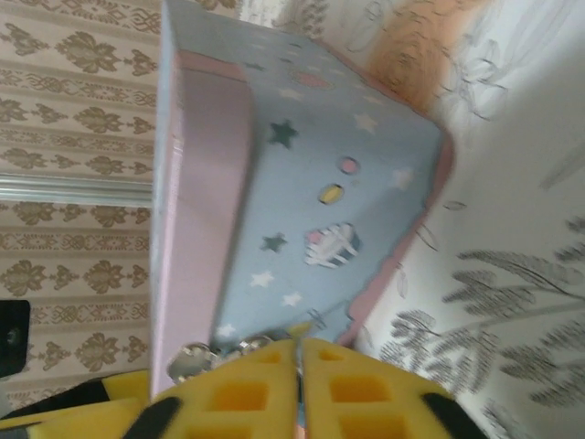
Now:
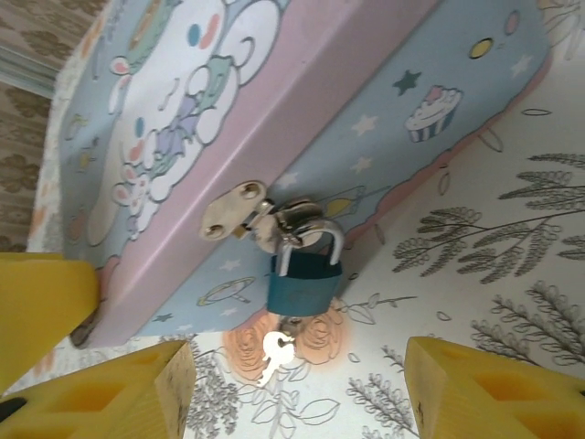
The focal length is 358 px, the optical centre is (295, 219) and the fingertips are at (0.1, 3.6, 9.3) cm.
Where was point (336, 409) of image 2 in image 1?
out of view
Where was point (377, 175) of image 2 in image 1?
[319, 299]
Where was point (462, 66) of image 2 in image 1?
[324, 210]
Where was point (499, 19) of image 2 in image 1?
[329, 172]
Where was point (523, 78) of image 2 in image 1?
[418, 183]
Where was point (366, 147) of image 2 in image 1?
[281, 289]
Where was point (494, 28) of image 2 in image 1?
[331, 178]
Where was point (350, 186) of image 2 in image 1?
[296, 314]
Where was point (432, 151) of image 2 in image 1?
[368, 263]
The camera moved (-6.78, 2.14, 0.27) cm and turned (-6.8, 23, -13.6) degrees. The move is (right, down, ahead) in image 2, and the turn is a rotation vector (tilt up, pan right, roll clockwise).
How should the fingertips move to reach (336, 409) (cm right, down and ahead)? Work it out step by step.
In image 1: out of view, so can't triangulate
Depth by eye ~ 13.3 cm
Right of the camera = (x - centre x) * depth / focal length = (336 - 295) * 13.3 / 358 = 1.5 cm
Down from the camera = (y - centre y) * depth / focal length = (409 - 219) * 13.3 / 358 = 7.1 cm
Offset = (right, down, depth) - fingertips = (1.5, 7.1, 13.3) - (0.1, 3.6, 9.3) = (1.4, 3.5, 4.0) cm
If I closed now, would that point be between the fingertips? no
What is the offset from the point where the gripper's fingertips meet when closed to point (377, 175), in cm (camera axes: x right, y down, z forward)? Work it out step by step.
In image 1: (319, 299)
Lens distortion: small
With the camera's turn undone = (319, 299) rotated by (6.8, -23, 13.6) degrees = (157, 245)
Parallax in x = 157 - 377 = -220 px
Pixels from centre = 157 - 295 = -138 px
Depth = (focal length * move right - pixels from centre * move ahead) / parallax = (358 * (-6.78) - (-138) * 0.27) / (-220) = (-2427.24 - (-37.26)) / (-220) = -2389.98 / (-220) = 10.9 cm
Right of the camera = (x - centre x) * depth / focal length = (377 - 295) * 10.9 / 358 = 2.5 cm
Down from the camera = (y - centre y) * depth / focal length = (175 - 219) * 10.9 / 358 = -1.3 cm
Offset = (right, down, depth) - fingertips = (2.5, -1.3, 10.9) - (0.1, 3.6, 9.3) = (2.4, -4.9, 1.6) cm
If I closed now, would that point be between the fingertips? no
